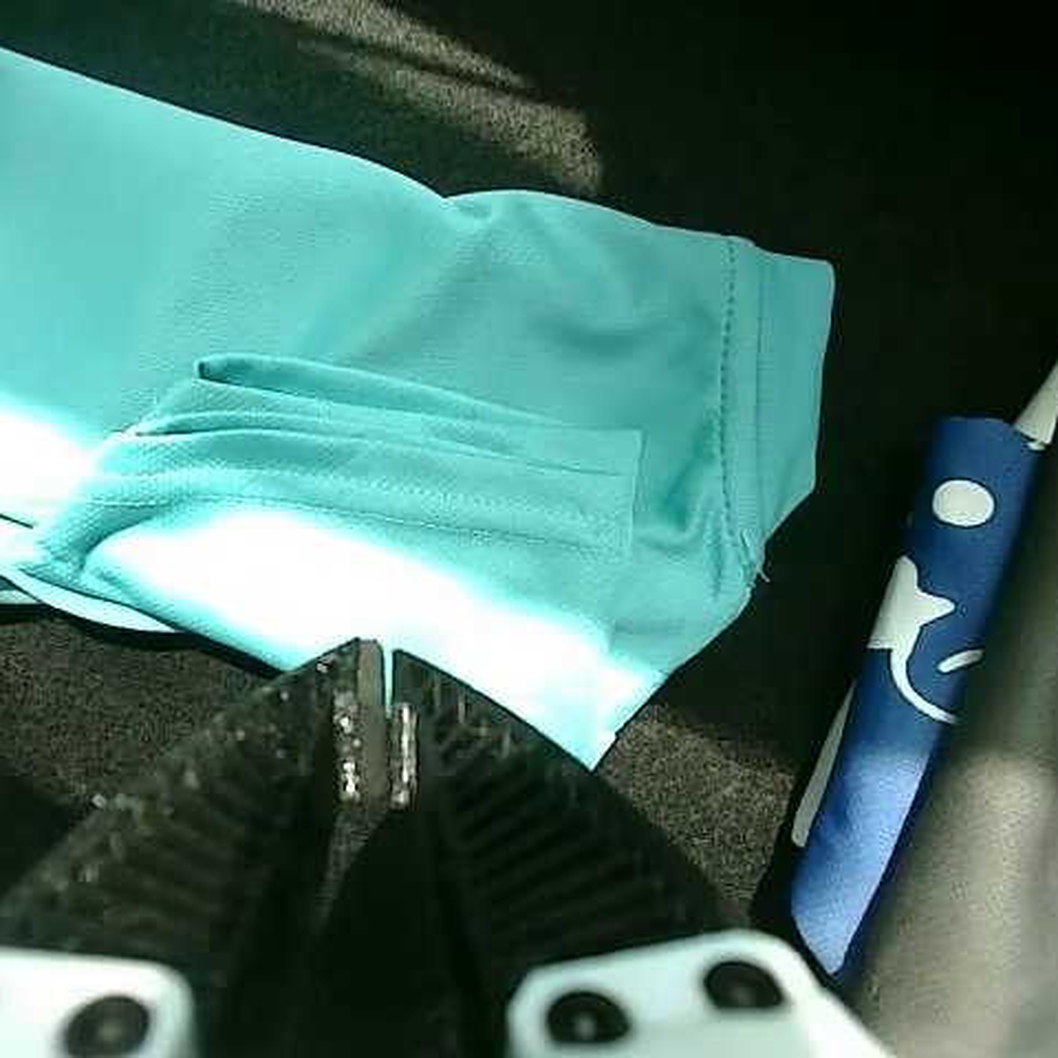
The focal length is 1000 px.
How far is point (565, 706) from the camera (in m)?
0.227
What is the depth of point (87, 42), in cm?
22.6
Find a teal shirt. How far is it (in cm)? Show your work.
Pixel: (104, 353)
Edge pixels: (188, 626), (284, 142)
Size in pixels = √((284 - 188)² + (626 - 142)²) = 493 px
Actual size ≈ 11.3 cm
Distance from the camera = focal length × actual size / size in pixels = 1000 × 11.3 / 493 = 22.9 cm
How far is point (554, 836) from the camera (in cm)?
9.7
